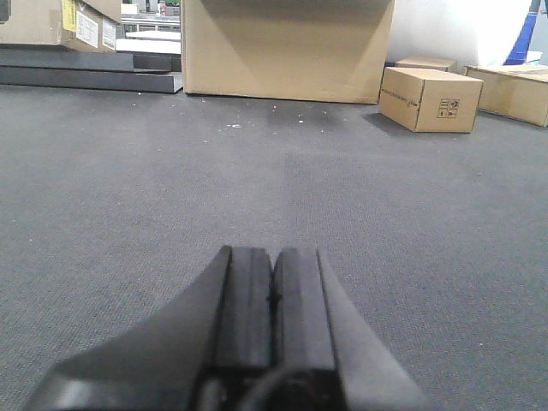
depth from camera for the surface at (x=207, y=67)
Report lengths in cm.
91.4 cm
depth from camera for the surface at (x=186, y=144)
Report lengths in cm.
63.9 cm
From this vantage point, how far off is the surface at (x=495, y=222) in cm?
45.4 cm
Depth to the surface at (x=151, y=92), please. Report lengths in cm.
95.0 cm
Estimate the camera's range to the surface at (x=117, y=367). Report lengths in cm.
6.3 cm
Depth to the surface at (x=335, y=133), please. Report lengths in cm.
74.0 cm
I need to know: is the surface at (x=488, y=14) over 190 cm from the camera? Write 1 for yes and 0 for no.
0
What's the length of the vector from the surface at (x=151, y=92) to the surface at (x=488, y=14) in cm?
81.1 cm
